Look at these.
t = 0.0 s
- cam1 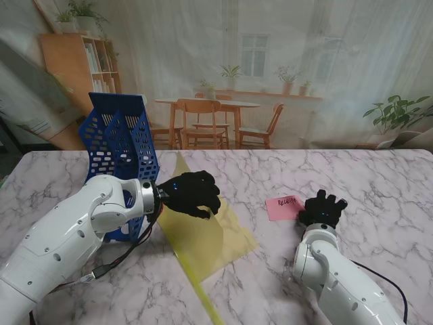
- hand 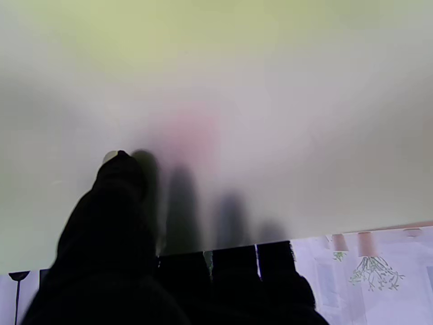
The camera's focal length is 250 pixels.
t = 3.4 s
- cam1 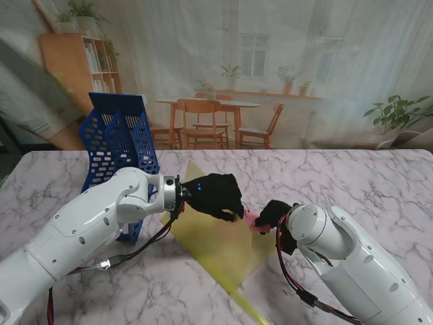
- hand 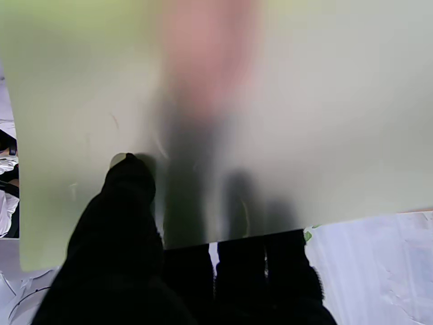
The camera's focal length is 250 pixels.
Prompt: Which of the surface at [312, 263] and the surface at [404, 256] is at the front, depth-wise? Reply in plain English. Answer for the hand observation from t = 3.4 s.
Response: It looks like the surface at [404, 256] is nearer.

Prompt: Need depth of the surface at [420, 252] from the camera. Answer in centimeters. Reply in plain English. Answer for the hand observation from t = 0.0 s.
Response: About 48 cm.

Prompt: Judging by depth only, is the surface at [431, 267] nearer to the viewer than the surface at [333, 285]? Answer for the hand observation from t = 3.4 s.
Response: yep

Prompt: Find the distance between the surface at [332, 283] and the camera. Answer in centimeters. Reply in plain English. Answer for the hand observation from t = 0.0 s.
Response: About 59 cm from the camera.

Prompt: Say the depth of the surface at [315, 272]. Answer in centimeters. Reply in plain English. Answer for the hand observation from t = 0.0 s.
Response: Its depth is about 62 cm.

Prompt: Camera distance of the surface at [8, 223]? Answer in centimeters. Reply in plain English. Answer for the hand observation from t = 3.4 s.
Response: The camera is 114 cm from the surface at [8, 223].

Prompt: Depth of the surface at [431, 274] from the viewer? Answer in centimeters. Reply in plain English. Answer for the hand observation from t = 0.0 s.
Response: I'd say 46 cm.

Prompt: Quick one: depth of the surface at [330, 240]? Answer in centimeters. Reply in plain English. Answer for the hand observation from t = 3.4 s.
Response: 66 cm or so.

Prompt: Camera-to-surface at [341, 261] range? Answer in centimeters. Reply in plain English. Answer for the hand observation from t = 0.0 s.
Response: 59 cm or so.

